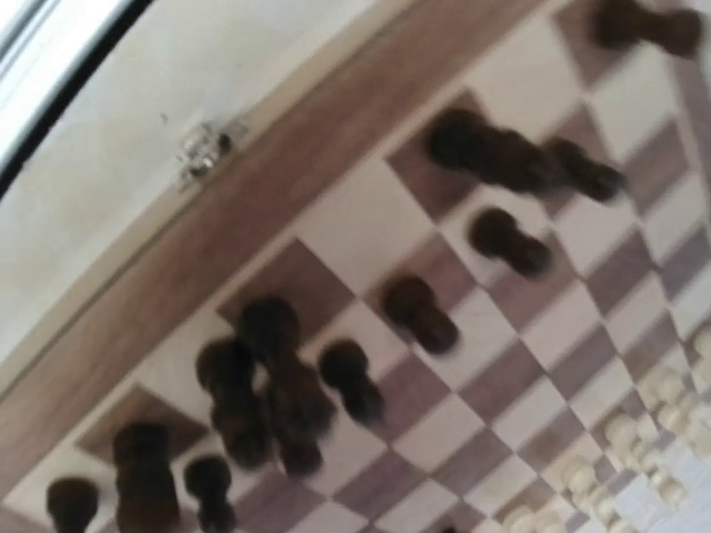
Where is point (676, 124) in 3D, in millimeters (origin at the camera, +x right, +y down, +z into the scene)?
(113, -49, 178)

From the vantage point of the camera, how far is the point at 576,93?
158 millimetres

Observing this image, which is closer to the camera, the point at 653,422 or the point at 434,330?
the point at 434,330

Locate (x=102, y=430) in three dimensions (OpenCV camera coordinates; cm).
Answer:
(-7.3, 4.8, 15.6)

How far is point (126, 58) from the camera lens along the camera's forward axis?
0.134m

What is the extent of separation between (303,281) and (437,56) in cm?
7.0

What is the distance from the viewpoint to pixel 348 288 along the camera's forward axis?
162 millimetres

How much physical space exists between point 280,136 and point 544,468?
0.198m

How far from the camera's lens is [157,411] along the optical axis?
0.521 ft

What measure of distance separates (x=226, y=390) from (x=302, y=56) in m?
0.091

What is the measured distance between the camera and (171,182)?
153 millimetres

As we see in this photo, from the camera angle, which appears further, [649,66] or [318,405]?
[649,66]

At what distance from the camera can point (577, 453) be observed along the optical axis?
0.251 m

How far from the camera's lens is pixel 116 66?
13.4 centimetres

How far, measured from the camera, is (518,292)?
0.612ft

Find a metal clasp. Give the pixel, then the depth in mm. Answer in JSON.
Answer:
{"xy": [206, 144], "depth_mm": 139}

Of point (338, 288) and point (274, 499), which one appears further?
point (274, 499)

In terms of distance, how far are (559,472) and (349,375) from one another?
154 mm
